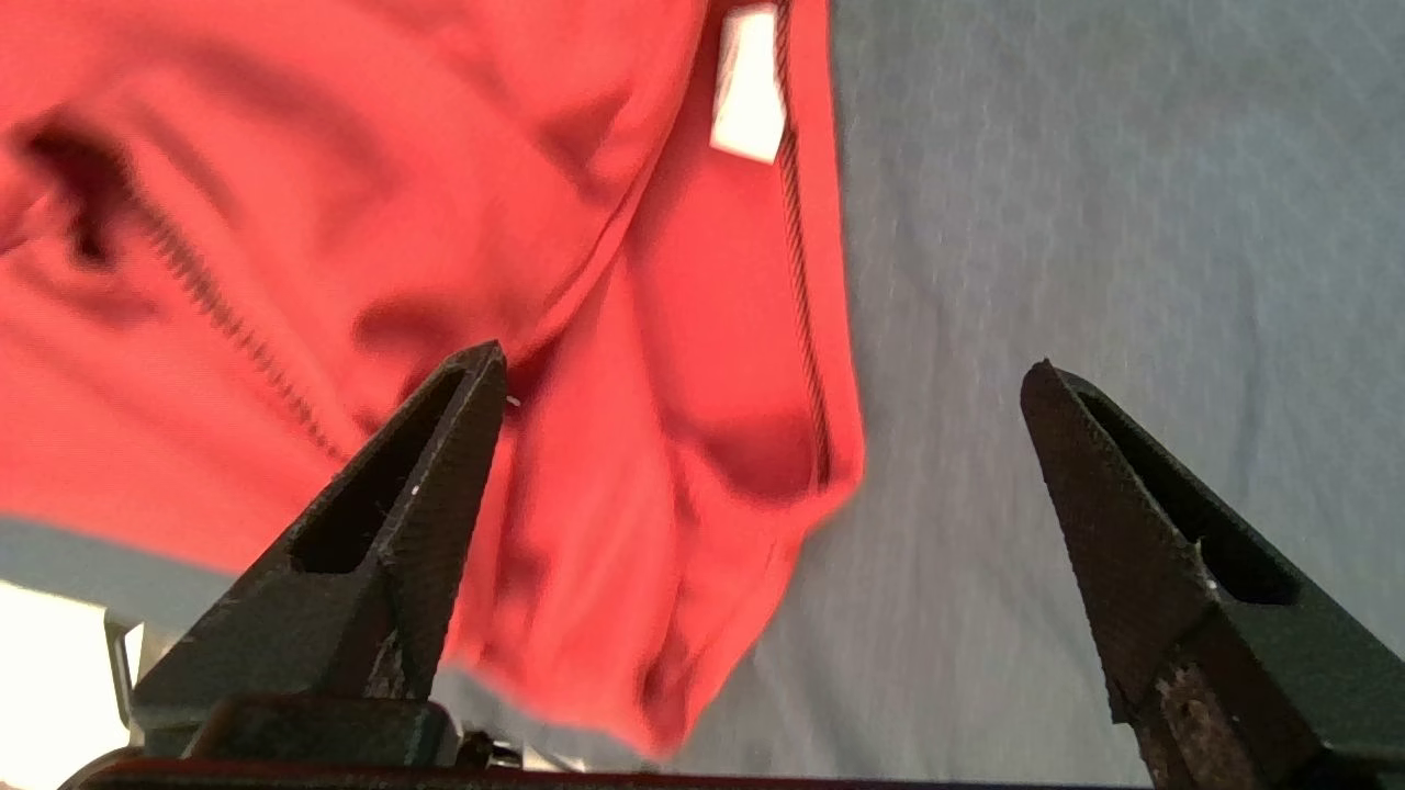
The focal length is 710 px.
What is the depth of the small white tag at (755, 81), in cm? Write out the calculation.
Physical span ≈ 1.3 cm
Endpoints: (718, 77), (779, 84)
Span in pixels = √((779 − 718)² + (84 − 77)²) = 61 px
Distance = focal length × physical span ÷ span in pixels = 710 × 1.3 ÷ 61 = 15.1 cm
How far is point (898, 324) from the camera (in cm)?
15.6
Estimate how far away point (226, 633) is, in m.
0.07
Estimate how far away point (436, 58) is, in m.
0.16
